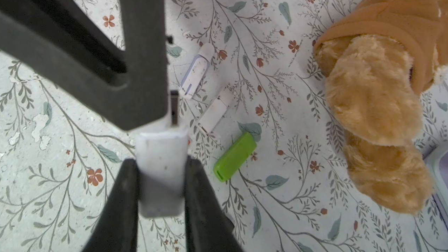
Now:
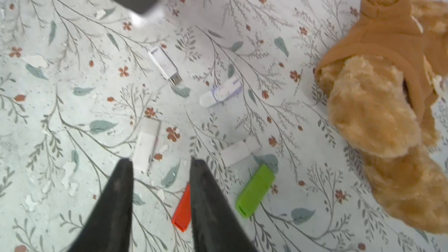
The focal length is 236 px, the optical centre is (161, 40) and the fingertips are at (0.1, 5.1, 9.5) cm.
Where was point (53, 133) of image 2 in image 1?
[23, 82]
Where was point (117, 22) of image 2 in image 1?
out of view
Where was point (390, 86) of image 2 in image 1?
[400, 73]
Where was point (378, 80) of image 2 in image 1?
[389, 66]
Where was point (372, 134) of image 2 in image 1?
[372, 122]
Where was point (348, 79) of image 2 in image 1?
[356, 60]
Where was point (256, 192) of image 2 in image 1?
[236, 158]
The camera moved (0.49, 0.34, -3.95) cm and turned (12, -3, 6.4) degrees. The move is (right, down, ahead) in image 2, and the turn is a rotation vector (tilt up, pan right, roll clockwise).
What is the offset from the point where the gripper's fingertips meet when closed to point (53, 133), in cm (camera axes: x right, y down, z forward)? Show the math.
Match in image 1: (23, 82)
Lens distortion: small, but non-square pixels can throw off triangulation
Depth: about 25.9 cm
Right of the camera: about -11.8 cm
Down from the camera: about 9.6 cm
From the fingertips = (right, down, depth) - fingertips = (-11.8, 9.6, 25.9) - (0.1, 5.1, 9.5) = (-11.9, 4.5, 16.4) cm
Between the fingers? no
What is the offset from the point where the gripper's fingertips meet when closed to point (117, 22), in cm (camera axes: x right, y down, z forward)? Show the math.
Match in image 1: out of view, so can't triangulate
Depth: about 33.0 cm
Right of the camera: about -6.2 cm
Down from the camera: about -2.3 cm
From the fingertips = (right, down, depth) - fingertips = (-6.2, -2.3, 33.0) - (0.1, 5.1, 9.5) = (-6.3, -7.4, 23.5) cm
Between the fingers? no
